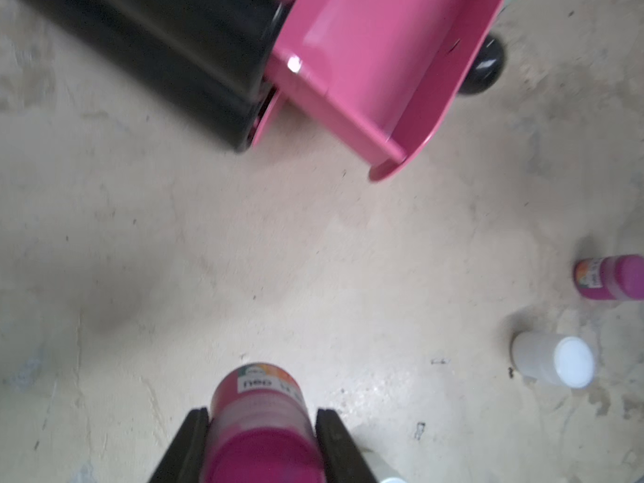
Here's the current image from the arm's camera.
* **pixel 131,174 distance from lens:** 19.6 centimetres.
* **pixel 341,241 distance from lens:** 24.1 centimetres.
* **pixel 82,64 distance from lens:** 19.5 centimetres.
